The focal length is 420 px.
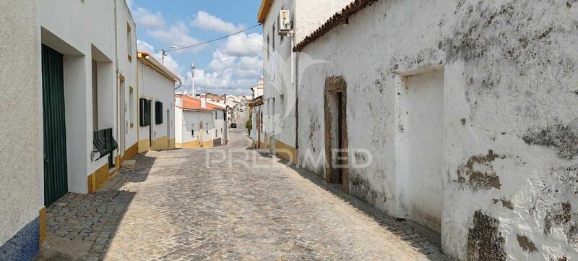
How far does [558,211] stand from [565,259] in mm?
340

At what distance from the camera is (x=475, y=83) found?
155 inches

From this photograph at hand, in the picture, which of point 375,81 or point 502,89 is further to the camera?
point 375,81

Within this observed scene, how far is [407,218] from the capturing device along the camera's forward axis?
5812 millimetres

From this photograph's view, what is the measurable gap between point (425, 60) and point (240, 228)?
3.14 m

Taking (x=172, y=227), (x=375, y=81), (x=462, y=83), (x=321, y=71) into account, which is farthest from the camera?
(x=321, y=71)

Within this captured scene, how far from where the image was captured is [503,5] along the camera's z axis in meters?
3.55

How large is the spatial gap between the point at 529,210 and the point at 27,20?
4733mm

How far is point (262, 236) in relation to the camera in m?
5.12

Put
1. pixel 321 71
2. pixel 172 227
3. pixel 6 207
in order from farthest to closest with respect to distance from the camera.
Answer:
pixel 321 71
pixel 172 227
pixel 6 207

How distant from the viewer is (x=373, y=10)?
654 centimetres

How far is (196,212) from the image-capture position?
629 centimetres

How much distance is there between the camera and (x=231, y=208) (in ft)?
21.7

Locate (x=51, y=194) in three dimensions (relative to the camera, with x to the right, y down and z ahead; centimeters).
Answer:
(-348, 93, 609)

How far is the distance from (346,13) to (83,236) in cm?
533

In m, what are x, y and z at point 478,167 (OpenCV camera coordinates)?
(1.78, 0.35, 3.90)

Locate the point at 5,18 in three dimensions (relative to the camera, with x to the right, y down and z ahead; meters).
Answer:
(-2.36, -0.93, 3.46)

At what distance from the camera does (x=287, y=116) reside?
13.9 meters

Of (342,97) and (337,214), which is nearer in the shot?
(337,214)

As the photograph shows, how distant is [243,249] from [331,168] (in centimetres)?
459

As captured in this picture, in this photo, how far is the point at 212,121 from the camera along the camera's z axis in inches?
1658

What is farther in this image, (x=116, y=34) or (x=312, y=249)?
(x=116, y=34)

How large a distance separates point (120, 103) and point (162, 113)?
343 inches
